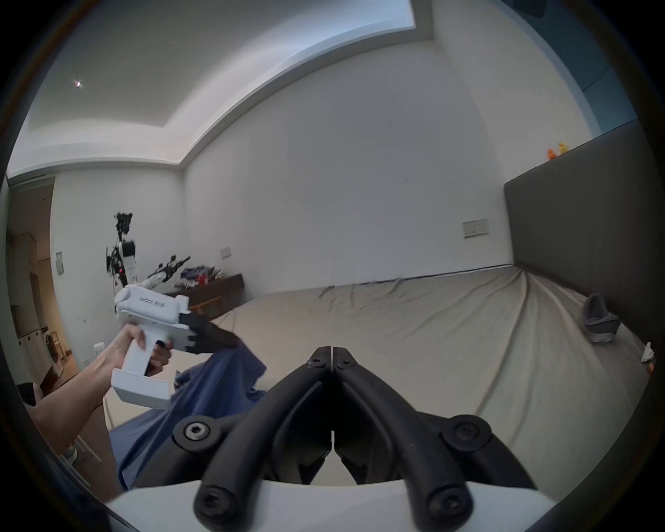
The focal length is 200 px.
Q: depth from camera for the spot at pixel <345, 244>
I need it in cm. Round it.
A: 136 cm
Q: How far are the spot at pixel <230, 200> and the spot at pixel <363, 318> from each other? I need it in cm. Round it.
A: 174 cm
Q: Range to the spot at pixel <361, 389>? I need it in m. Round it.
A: 0.07 m
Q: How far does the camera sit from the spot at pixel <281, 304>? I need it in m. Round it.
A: 1.27 m
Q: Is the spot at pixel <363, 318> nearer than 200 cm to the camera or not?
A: yes
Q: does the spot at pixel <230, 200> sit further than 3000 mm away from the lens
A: no
